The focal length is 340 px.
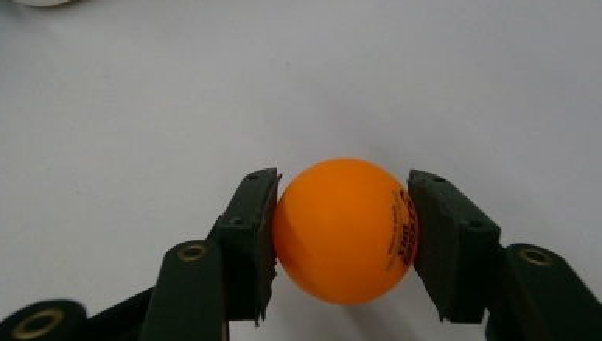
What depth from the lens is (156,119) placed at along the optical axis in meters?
0.183

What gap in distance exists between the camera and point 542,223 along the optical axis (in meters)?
0.148

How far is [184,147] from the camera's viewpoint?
0.174 meters

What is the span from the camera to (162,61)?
20.3 cm

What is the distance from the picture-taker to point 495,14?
0.209 meters

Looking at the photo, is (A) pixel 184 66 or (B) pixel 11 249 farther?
(A) pixel 184 66

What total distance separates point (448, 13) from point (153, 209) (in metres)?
0.208

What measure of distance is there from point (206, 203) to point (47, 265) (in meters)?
0.072

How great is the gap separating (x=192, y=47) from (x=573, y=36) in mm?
230

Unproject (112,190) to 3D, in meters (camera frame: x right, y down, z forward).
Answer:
(-0.091, 0.010, 0.165)

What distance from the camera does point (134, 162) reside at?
0.171 m

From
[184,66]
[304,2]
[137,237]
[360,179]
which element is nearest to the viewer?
[360,179]

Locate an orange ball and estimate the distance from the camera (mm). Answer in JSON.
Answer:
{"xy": [343, 231], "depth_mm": 69}

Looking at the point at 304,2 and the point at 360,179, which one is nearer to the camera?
the point at 360,179

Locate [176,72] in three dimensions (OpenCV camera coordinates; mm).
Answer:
(-73, -57, 198)

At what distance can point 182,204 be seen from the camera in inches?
6.29

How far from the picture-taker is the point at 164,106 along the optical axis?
0.187m

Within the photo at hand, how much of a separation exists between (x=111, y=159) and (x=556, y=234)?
213mm
